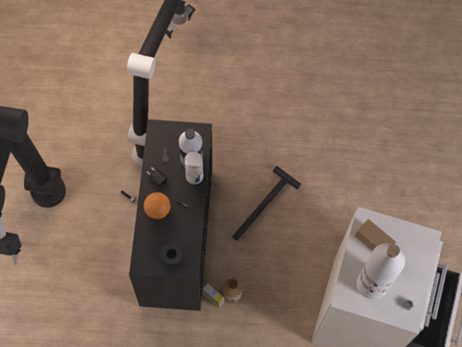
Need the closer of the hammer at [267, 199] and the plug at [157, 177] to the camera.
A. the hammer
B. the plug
B
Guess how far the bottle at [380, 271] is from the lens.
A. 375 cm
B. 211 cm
B
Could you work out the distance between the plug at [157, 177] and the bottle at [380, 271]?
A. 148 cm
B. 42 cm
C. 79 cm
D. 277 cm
C
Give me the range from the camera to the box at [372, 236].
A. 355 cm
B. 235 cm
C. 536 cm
B
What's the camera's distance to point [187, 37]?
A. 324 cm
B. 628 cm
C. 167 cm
A
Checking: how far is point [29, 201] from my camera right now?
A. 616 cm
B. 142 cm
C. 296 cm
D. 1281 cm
C
